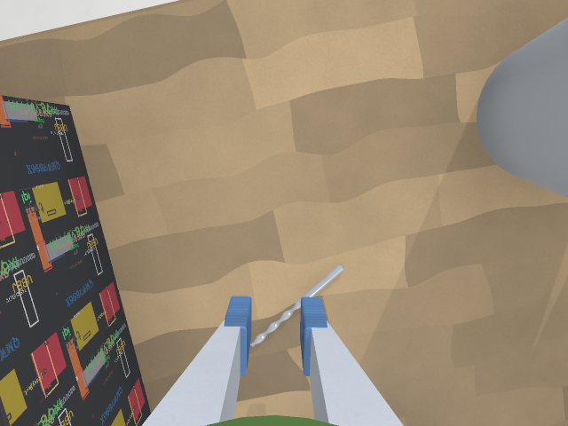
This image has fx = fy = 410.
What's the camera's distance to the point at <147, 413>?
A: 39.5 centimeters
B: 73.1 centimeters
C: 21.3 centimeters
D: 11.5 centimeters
C
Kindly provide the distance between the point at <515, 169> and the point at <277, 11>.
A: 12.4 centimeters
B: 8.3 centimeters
A
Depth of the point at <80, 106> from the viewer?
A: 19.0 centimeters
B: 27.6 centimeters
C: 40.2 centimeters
A
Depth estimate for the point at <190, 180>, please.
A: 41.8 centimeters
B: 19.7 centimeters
B
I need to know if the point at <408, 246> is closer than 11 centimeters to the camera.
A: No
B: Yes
A
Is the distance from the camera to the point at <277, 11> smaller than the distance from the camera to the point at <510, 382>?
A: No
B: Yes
B
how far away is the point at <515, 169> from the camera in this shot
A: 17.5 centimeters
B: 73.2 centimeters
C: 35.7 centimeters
A
